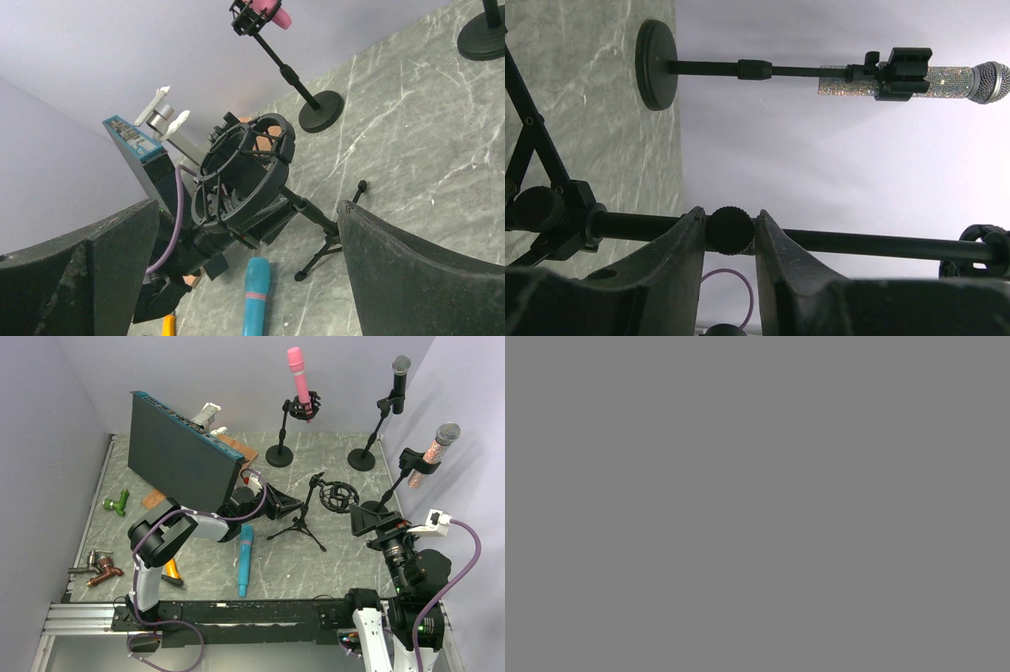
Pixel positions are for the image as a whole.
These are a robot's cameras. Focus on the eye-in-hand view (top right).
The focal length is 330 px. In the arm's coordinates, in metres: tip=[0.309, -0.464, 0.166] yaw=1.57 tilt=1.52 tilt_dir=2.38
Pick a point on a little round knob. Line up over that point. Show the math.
Little round knob: at (730, 230)
Spot straight below the gripper: (726, 213)
Error right in the picture ≈ -0.006 m
Error up in the picture ≈ -0.006 m
Picture right, in the arm's axes = (cos(yaw), sin(yaw)) = (cos(1.57), sin(1.57)) = (0.001, 1.000)
Picture up, in the arm's axes = (-sin(yaw), cos(yaw)) = (-1.000, 0.001)
Move = error right × picture right + error up × picture up = -0.006 × (0.001, 1.000) + (-0.006) × (-1.000, 0.001) = (0.006, -0.006) m
New position = tip + move = (0.309, -0.464) + (0.006, -0.006) = (0.315, -0.470) m
Distance to move = √(0.006² + (-0.006)²) = 0.008 m
Lined up before the move (within 0.02 m)? 0.008 < 0.02, so yes
